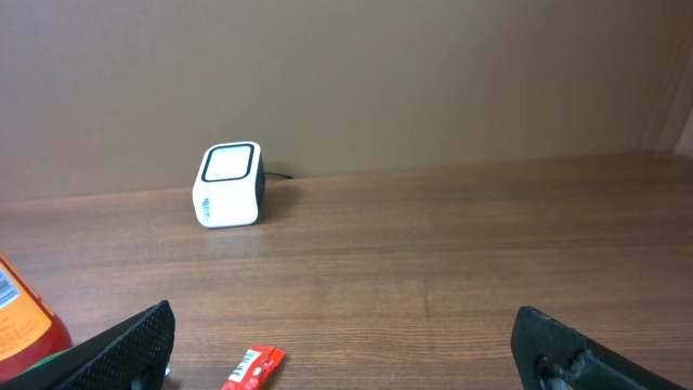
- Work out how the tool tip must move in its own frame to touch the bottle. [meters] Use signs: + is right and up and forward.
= [-0.241, -0.143, 0.127]
